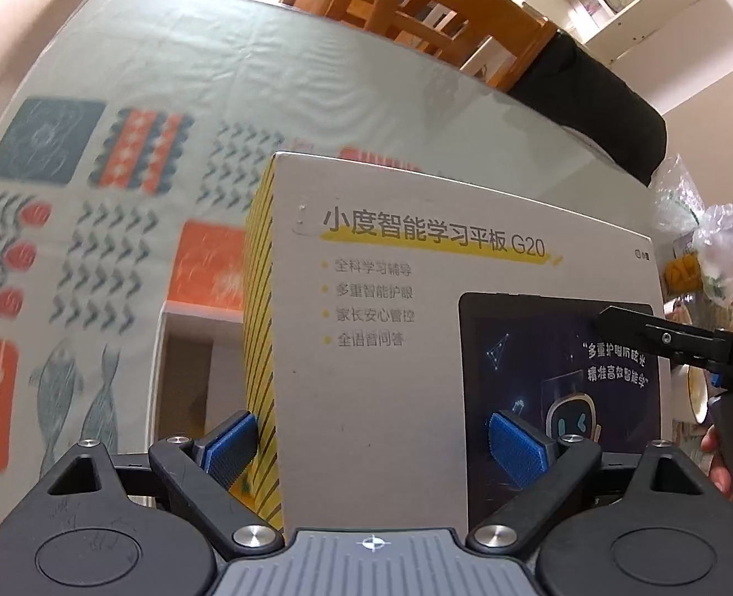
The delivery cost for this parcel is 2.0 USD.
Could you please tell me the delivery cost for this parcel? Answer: It is 2.0 USD.
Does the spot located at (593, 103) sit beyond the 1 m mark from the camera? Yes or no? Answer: No
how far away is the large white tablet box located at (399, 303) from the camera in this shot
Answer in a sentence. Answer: The large white tablet box located at (399, 303) has a depth from the camera of 0.137 m.
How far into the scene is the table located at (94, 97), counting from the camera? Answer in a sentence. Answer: The table located at (94, 97) has a depth from the camera of 0.299 m.
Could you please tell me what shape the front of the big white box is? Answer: The front of the box is rectangular.
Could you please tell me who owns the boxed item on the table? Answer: Sorry, the photo can't show that.
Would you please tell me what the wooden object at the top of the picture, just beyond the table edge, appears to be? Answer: It appears to be a wooden chair.
